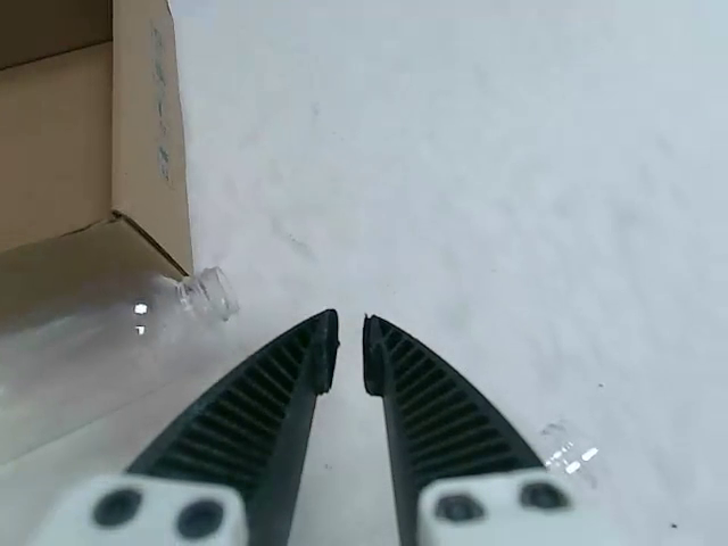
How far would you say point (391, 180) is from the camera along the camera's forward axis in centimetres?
21.4

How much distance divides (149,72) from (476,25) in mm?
153

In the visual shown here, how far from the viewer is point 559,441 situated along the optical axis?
0.160m

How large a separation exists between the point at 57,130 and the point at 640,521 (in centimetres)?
28.2

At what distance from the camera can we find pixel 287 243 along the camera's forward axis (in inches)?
8.08

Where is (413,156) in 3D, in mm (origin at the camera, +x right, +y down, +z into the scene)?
(16, -50, 219)

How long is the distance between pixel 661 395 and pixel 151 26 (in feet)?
0.795

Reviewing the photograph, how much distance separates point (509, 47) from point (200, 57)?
0.154 meters

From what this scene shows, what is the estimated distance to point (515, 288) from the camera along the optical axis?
0.186 m

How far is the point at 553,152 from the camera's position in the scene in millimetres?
211

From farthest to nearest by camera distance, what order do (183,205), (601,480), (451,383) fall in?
(183,205) > (601,480) > (451,383)

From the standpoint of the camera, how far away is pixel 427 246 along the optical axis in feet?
0.651

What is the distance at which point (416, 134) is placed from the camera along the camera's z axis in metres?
0.224

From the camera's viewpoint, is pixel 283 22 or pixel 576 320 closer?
pixel 576 320

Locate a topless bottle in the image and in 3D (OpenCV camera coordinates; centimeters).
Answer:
(114, 331), at (-9.8, 2.2, 19.3)

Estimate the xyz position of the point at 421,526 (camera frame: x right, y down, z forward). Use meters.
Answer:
(0.007, 0.037, 0.075)

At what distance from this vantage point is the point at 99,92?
251 mm
